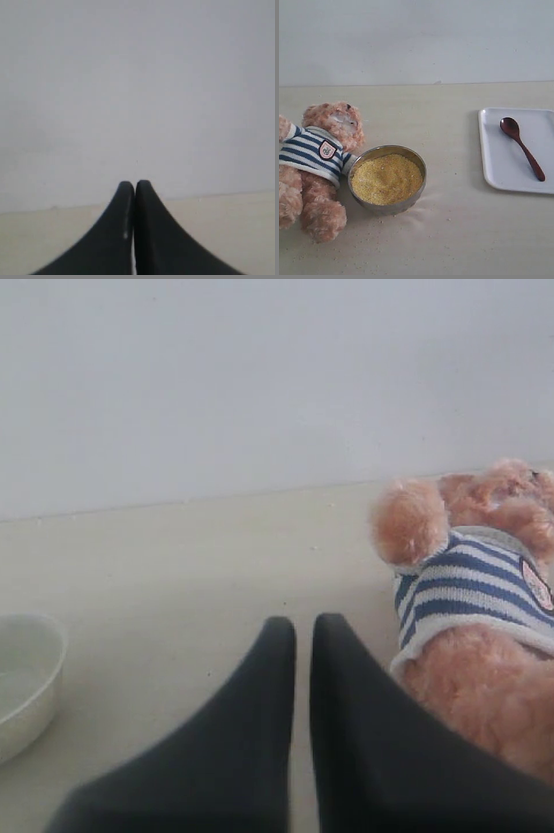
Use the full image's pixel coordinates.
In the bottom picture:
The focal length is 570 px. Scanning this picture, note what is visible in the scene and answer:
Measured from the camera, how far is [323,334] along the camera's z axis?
64.9 cm

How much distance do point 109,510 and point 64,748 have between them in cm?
42.5

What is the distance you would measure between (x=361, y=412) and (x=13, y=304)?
1.359 ft

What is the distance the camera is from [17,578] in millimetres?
632

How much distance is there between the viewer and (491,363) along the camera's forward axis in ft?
2.18

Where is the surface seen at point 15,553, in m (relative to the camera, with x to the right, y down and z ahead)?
(-0.306, -0.004, 0.689)

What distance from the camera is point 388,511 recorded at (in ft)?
1.08

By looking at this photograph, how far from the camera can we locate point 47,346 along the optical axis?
0.66m

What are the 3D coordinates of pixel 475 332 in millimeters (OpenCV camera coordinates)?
(232, -260, 645)

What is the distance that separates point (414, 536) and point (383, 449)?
42.7cm

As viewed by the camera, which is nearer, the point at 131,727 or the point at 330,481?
the point at 131,727

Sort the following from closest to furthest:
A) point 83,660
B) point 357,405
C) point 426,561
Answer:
1. point 426,561
2. point 83,660
3. point 357,405

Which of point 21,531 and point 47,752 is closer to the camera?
point 47,752

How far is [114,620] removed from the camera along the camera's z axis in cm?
52.8

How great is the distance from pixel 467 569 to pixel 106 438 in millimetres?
533

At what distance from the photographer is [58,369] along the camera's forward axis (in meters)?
0.68

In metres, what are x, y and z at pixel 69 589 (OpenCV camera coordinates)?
(-0.210, 0.034, 0.593)

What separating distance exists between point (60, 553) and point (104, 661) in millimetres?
238

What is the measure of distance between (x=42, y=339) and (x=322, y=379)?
1.068 ft

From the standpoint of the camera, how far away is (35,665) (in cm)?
44.7

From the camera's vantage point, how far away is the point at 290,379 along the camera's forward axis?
67.8 cm

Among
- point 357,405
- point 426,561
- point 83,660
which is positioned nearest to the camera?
point 426,561
